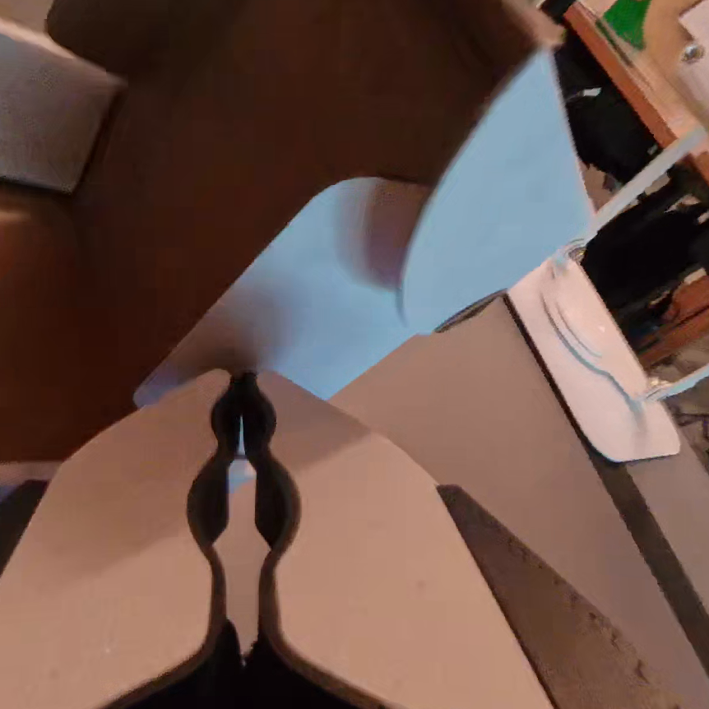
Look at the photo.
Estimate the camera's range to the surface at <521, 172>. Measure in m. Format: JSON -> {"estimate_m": 0.103}
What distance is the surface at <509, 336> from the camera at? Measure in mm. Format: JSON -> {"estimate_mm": 479}
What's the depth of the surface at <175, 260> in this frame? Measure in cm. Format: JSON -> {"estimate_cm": 18.7}
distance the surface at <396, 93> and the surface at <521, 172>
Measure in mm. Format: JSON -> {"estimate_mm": 38}
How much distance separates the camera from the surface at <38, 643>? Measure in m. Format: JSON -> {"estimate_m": 0.064}
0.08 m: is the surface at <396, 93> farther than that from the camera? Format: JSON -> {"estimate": true}
